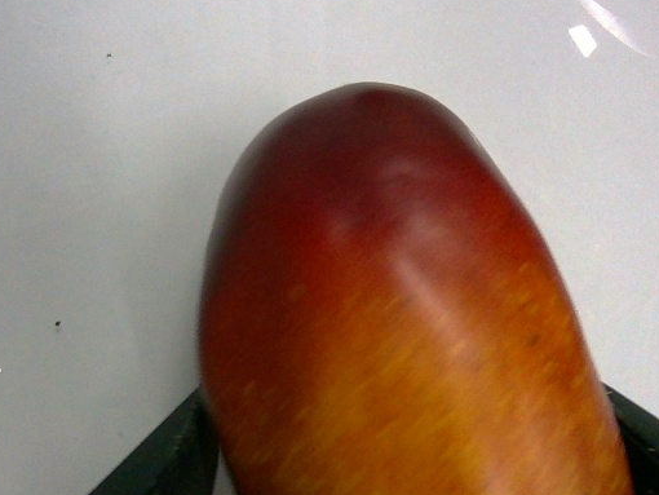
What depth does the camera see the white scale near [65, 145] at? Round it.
5 inches
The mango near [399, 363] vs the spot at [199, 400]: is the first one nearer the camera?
Yes
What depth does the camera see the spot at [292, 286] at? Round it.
3 inches
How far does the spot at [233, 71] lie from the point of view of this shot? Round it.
5 inches
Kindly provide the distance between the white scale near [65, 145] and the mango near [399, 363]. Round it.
4 inches
